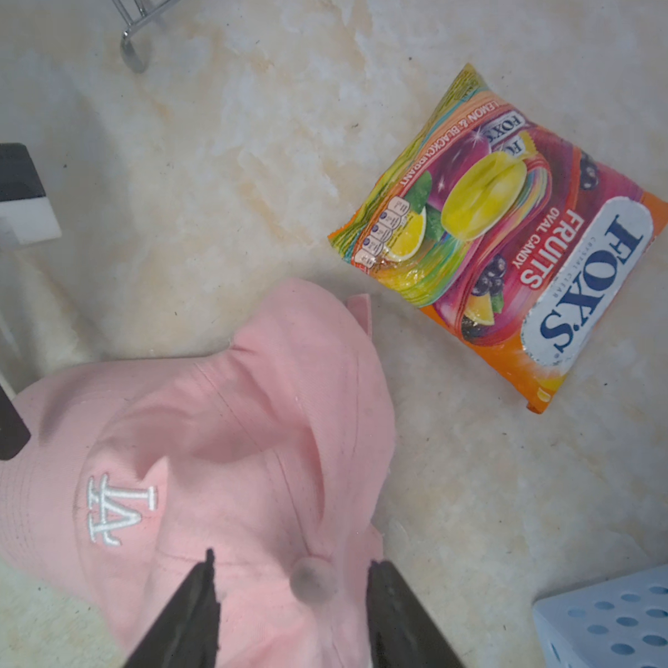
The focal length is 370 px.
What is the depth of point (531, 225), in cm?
20.3
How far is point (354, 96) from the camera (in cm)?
24.5
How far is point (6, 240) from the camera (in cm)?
17.6
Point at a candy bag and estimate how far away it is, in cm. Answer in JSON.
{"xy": [509, 243], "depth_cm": 20.4}
